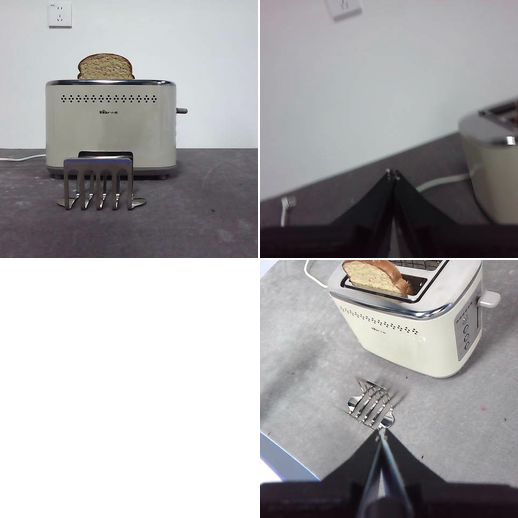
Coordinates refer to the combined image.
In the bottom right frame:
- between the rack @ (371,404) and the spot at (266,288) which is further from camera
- Probably the spot at (266,288).
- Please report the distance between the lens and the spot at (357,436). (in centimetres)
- Roughly 46.9 centimetres from the viewpoint.
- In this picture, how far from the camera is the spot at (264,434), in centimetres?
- Close to 54.3 centimetres.
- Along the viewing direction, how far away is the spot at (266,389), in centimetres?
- 60.5 centimetres.
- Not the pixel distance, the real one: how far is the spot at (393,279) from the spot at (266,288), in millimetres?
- Roughly 709 millimetres in a straight line.
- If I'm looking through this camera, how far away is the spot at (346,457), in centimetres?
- Somewhere near 45.4 centimetres.
